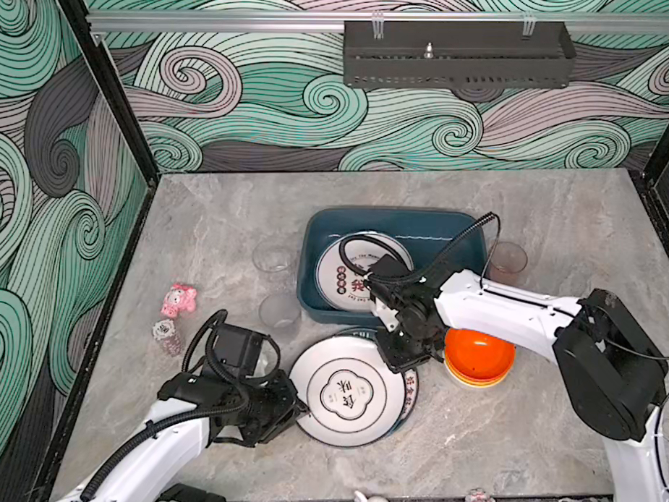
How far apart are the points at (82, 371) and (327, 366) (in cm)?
46.7
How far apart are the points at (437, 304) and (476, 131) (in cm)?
65.8
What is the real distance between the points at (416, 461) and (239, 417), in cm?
29.9
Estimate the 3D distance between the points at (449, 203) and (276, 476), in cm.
65.9
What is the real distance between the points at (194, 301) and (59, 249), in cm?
24.9
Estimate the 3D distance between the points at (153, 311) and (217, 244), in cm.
19.2
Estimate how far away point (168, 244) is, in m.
1.09
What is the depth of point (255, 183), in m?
1.24
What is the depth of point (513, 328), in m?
0.59
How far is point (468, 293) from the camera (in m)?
0.64
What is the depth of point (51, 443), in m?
0.89
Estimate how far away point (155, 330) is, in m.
0.90
